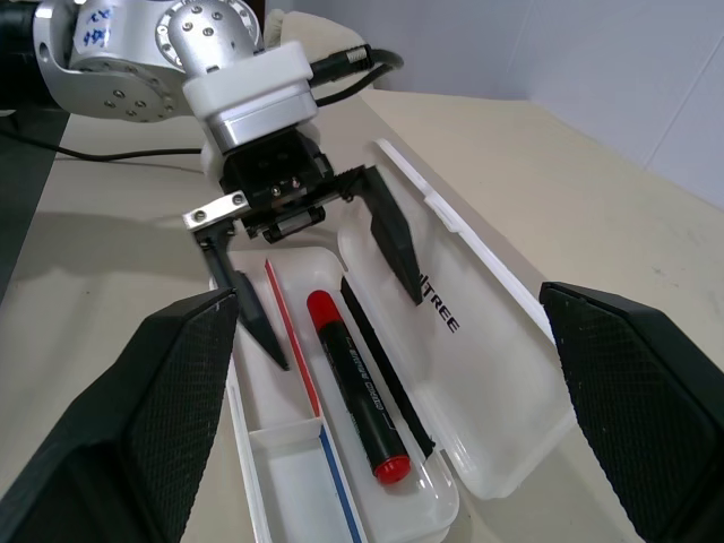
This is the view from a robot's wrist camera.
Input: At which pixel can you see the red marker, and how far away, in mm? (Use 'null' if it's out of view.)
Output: (352, 391), 238 mm
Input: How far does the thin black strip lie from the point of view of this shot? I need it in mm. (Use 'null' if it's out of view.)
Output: 270 mm
